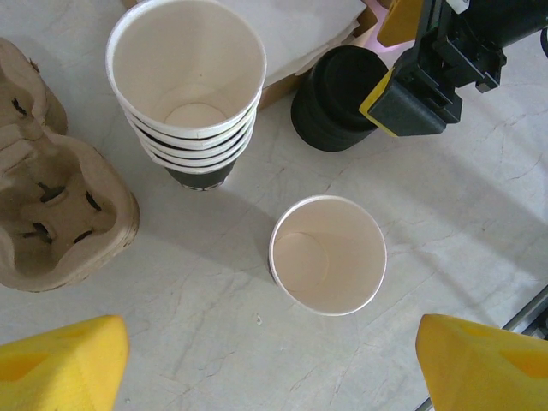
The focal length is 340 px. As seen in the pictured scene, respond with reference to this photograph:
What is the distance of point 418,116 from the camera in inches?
9.42

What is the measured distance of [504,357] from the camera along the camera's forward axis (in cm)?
6.7

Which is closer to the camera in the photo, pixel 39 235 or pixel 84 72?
pixel 39 235

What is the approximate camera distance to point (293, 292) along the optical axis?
0.338 meters

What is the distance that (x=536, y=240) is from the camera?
0.398m

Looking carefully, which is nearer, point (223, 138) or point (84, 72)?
point (223, 138)

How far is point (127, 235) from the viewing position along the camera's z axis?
0.263 m

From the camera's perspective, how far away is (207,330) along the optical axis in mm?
323

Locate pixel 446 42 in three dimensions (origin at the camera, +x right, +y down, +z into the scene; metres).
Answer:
(0.107, -0.099, 0.200)

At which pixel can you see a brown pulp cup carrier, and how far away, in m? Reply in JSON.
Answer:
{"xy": [60, 197], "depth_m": 0.289}

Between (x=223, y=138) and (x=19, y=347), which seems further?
(x=223, y=138)

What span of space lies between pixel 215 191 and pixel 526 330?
0.376 meters

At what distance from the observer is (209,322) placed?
324mm

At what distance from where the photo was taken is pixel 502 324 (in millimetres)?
368

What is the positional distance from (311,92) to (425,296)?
0.247 m

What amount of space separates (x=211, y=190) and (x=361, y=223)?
0.162 metres

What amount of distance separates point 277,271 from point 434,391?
262 millimetres

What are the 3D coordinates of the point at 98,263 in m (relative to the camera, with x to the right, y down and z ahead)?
(-0.132, 0.044, 0.257)
